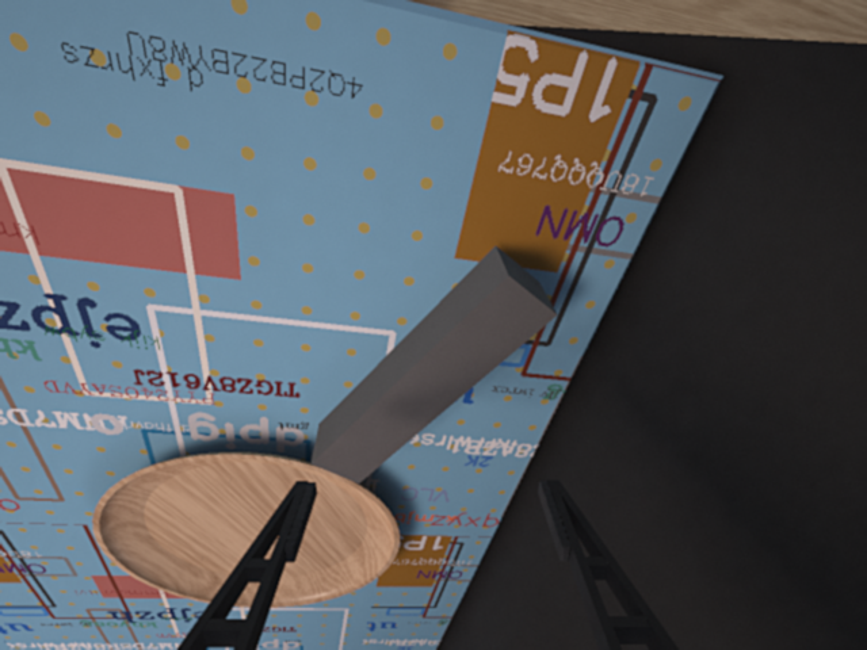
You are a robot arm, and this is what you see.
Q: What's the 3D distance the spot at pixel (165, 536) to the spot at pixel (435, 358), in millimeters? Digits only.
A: 183
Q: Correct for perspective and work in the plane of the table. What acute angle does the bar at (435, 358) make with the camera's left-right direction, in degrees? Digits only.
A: 49
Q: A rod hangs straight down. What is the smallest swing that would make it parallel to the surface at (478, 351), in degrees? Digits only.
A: 90
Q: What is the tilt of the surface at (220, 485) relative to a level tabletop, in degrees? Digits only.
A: 0
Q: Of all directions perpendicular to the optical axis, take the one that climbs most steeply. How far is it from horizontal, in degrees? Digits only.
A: 36
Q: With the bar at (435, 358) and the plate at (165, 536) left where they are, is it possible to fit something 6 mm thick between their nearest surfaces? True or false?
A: true
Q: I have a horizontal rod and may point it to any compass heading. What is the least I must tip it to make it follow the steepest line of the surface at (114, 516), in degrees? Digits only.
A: 33
